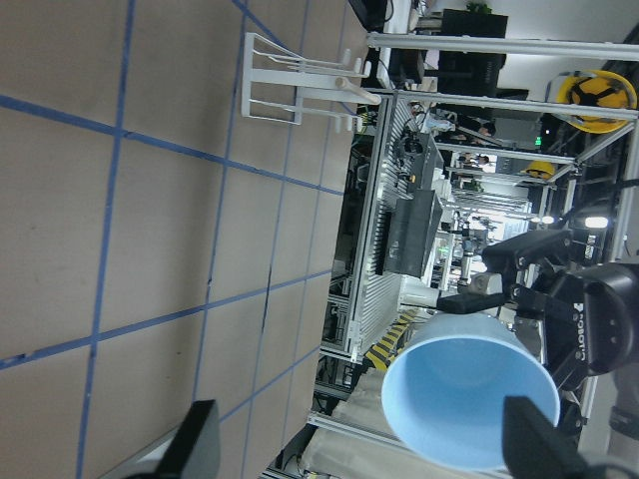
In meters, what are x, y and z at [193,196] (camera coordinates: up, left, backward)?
(0.055, 0.169, -0.596)

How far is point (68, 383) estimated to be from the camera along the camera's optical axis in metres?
0.474

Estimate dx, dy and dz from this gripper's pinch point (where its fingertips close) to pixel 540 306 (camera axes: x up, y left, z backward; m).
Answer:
(0.006, -0.154, -0.193)

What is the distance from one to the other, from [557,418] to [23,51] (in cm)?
47.7

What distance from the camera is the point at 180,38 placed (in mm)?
523

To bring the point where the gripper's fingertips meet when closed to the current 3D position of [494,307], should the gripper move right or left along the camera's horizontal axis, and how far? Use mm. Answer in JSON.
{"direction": "right", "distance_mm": 119}

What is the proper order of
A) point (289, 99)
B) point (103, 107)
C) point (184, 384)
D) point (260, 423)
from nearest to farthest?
point (103, 107), point (184, 384), point (289, 99), point (260, 423)

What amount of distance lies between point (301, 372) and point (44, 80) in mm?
823

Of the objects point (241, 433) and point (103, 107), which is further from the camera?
point (241, 433)

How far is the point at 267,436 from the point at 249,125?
63.8 centimetres

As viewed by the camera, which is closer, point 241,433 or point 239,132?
point 239,132

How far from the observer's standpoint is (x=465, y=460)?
11.84 inches

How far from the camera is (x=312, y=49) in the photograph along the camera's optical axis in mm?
817

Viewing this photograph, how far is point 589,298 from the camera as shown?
1.169 ft

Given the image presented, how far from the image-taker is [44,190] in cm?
40.9

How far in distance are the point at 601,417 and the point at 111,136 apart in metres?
0.559

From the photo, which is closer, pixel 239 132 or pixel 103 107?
pixel 103 107

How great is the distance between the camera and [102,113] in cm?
44.9

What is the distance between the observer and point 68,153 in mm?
424

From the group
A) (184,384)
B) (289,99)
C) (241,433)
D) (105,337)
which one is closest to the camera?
(105,337)

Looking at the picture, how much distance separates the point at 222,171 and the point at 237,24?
7.67 inches

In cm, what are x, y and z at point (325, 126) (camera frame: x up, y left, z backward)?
(22.7, -0.4, -93.1)

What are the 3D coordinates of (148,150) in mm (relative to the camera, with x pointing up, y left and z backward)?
(98, 195, -512)

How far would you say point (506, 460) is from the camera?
144 mm

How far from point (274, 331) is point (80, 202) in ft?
1.689

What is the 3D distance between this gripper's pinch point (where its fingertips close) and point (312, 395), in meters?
1.044

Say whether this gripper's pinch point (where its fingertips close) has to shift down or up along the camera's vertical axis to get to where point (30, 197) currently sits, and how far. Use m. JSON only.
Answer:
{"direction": "up", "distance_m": 0.095}
